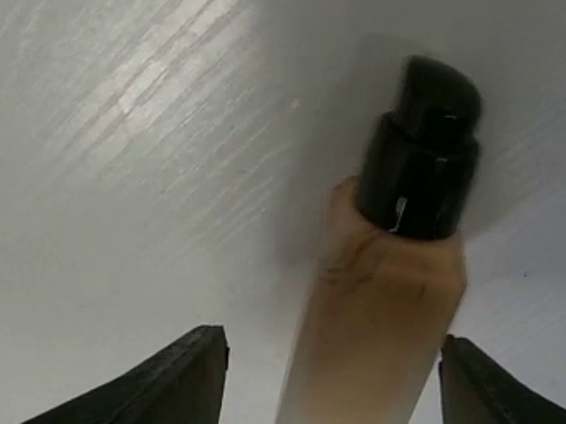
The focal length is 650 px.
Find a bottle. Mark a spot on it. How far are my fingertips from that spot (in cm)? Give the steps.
Where the fingertips would meet: pixel (327, 347), depth ≈ 14.9 cm
Bottle: pixel (389, 284), depth ≈ 13.4 cm
Ahead = object depth - fingertip depth = 13.4 - 14.9 = -1.5 cm
Right of the fingertips ≈ 1.3 cm
Down from the fingertips ≈ -1.5 cm
Total distance = sqrt(ahead^2 + right^2 + down^2) = sqrt((-1.5)^2 + 1.3^2 + (-1.5)^2) = 2.5 cm
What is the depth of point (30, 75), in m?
0.146
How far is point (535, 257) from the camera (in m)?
0.165
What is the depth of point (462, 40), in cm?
13.6
